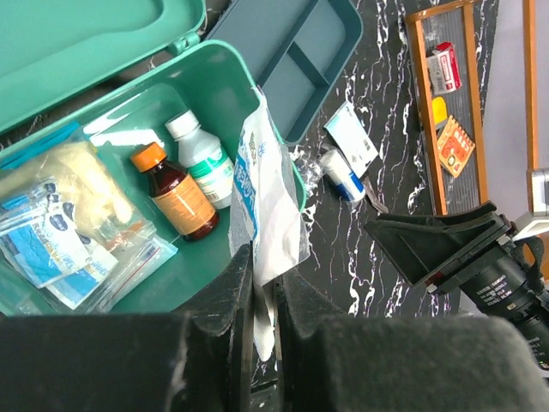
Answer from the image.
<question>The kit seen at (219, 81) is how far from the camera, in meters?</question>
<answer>It's about 0.273 m away.</answer>
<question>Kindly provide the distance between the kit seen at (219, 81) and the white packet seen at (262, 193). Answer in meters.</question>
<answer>About 0.187 m.</answer>
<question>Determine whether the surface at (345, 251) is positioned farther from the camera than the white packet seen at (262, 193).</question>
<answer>yes</answer>
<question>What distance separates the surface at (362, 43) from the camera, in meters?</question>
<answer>I'd estimate 0.490 m.</answer>
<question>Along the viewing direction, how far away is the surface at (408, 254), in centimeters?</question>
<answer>Somewhere near 33.7 cm.</answer>
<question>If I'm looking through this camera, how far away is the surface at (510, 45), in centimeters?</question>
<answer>About 69.7 cm from the camera.</answer>
